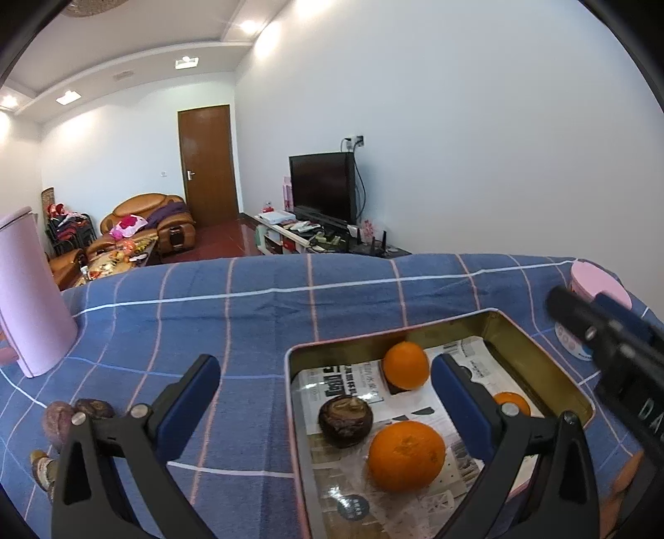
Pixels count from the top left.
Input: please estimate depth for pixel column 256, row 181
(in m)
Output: That's 3.176 m.
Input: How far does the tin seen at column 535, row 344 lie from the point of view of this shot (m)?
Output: 0.151 m.
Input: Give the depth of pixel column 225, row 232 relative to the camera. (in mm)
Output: It's about 3501 mm away.
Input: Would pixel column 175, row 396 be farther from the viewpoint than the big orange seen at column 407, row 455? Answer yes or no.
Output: No
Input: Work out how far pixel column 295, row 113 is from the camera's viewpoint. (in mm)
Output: The camera is 1909 mm from pixel column 295, row 113.
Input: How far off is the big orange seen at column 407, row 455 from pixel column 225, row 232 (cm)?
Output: approx 380.9 cm
